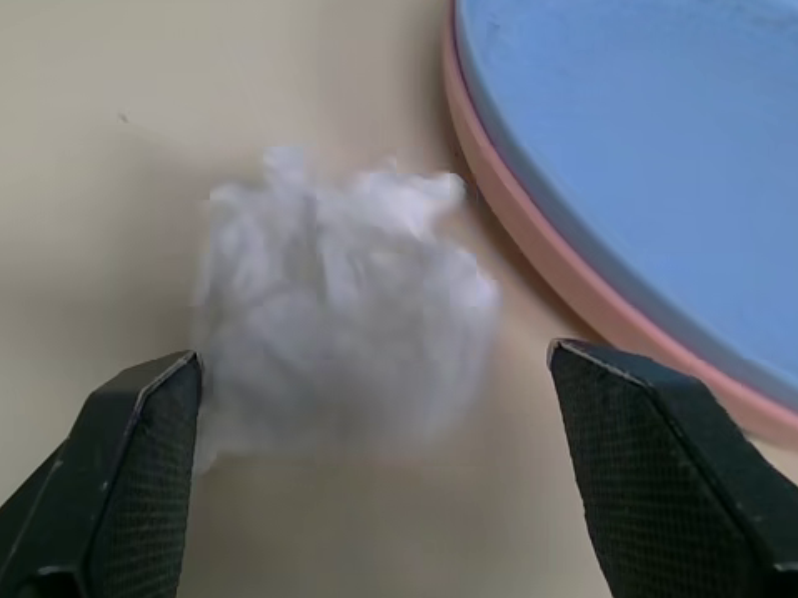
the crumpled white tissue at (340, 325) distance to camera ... 10.0 cm
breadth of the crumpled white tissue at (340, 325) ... 5.0 cm
